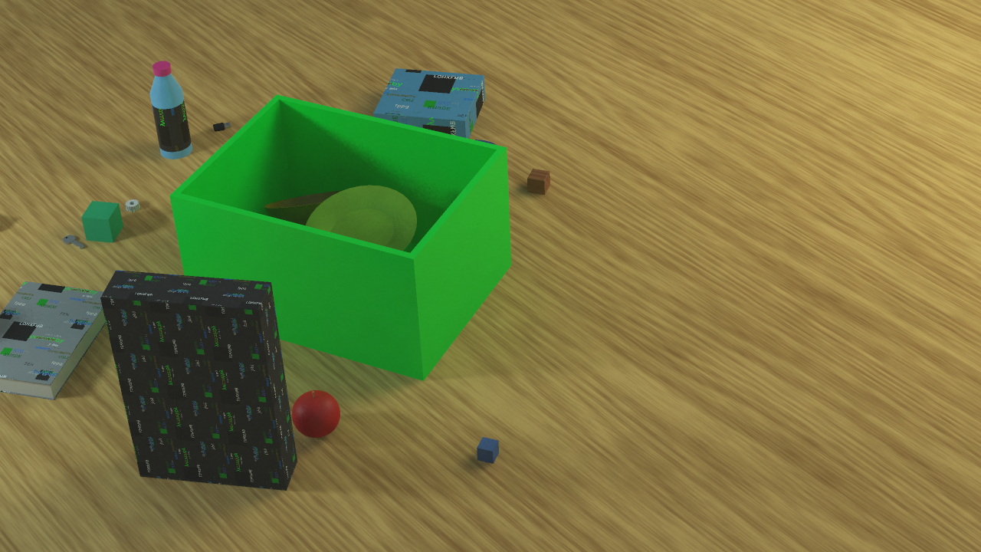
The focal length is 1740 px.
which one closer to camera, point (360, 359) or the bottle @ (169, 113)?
point (360, 359)
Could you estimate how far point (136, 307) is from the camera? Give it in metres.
approximately 2.19 m
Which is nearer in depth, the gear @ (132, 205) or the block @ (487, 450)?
the block
